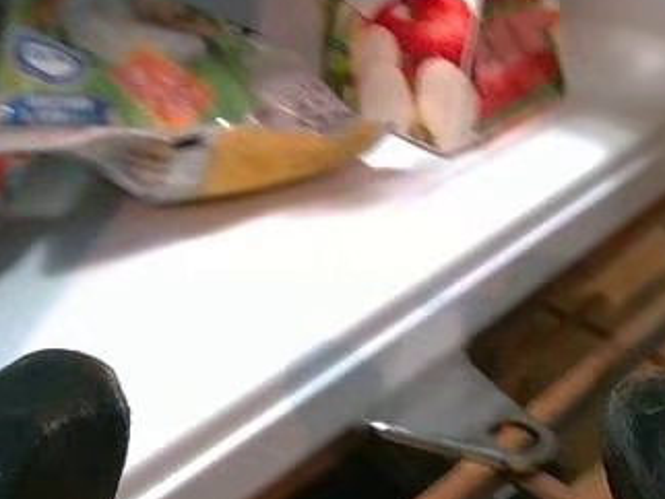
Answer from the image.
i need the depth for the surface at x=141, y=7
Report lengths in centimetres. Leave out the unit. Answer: 27.3
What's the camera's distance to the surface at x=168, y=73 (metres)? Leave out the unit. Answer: 0.250
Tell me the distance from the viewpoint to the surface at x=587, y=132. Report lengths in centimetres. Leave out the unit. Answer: 31.5
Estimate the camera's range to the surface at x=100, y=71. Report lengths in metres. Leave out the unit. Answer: 0.239
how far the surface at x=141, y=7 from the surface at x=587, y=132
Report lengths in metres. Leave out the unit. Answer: 0.163
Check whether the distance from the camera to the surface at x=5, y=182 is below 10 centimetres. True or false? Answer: false
